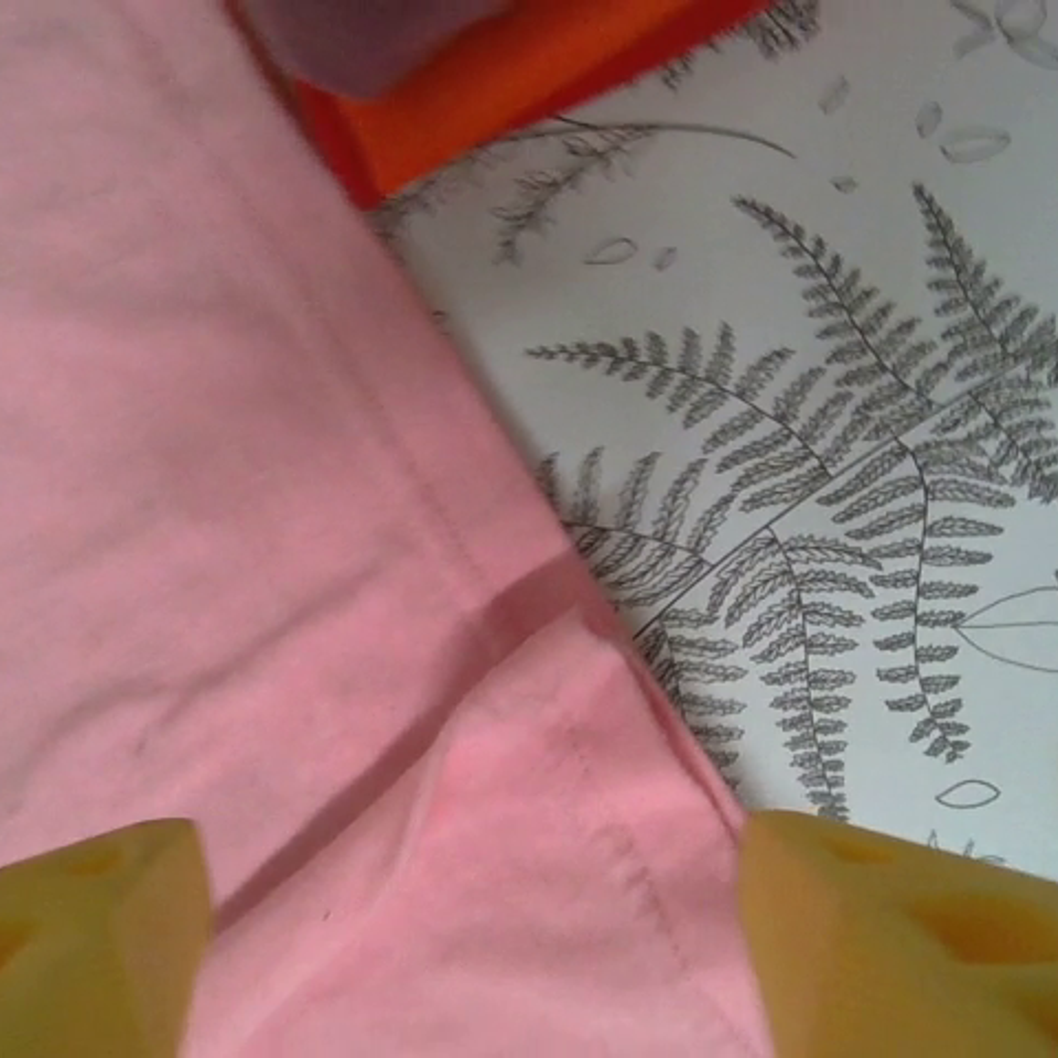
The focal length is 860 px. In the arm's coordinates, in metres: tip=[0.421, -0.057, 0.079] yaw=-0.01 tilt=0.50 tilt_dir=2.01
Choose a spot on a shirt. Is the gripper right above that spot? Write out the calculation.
Shirt: at (84, 441)
Going straight down, the gripper lands at: (550, 728)
Offset right in the picture ~ -0.094 m
Offset up in the picture ~ 0.055 m
Picture right, in the arm's axes = (cos(yaw), sin(yaw)) = (cos(-0.01), sin(-0.01)) = (1.000, -0.010)
Picture up, in the arm's axes = (-sin(yaw), cos(yaw)) = (0.010, 1.000)
Move = offset right * picture right + offset up * picture up = -0.094 * (1.000, -0.010) + 0.055 * (0.010, 1.000) = (-0.093, 0.056) m
New position = tip + move = (0.421, -0.057) + (-0.093, 0.056) = (0.328, -0.001) m
Length of the move = sqrt((-0.093)**2 + 0.056**2) = 0.109 m
Lined up (within 0.02 m)? 0.109 >= 0.02, so no
